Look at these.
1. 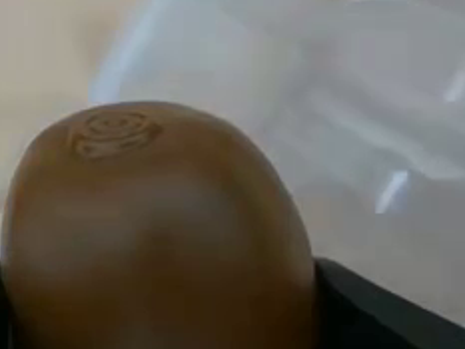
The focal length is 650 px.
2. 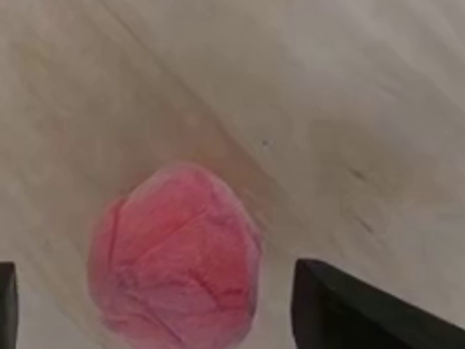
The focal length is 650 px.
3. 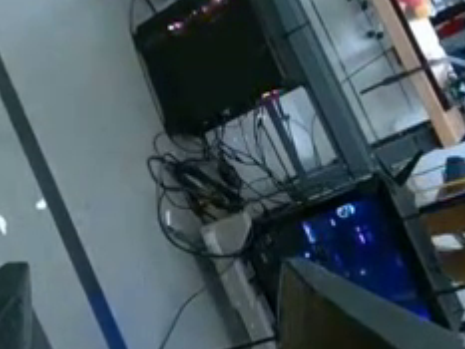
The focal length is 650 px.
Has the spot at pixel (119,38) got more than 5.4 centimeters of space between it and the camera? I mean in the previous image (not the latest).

yes

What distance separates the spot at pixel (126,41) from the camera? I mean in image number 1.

Around 19.6 centimeters.

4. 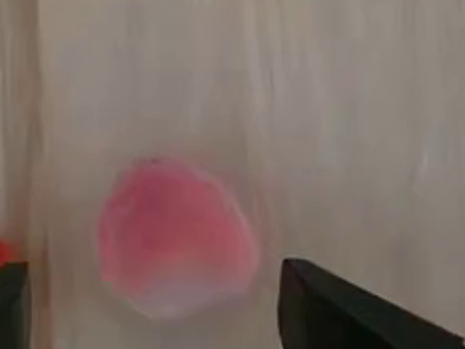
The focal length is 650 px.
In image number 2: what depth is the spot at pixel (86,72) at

Close to 10.9 centimeters.

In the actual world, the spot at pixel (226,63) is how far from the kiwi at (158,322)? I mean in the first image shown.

The distance is about 11.8 centimeters.

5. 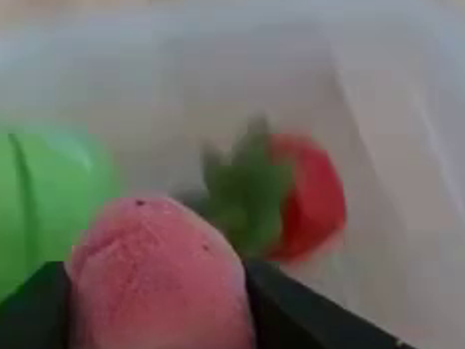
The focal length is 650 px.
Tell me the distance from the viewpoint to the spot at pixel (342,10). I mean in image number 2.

Somewhere near 11.1 centimeters.

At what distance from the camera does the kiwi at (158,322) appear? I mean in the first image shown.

8.0 centimeters from the camera.

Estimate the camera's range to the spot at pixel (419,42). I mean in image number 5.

Maybe 21.8 centimeters.

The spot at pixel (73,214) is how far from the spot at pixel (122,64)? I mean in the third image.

Close to 76.0 centimeters.

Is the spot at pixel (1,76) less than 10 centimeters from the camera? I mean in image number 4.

no

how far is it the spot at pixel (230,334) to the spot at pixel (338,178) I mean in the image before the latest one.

About 4.2 centimeters apart.

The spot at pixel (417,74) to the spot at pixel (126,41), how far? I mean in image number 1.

Roughly 8.2 centimeters in a straight line.

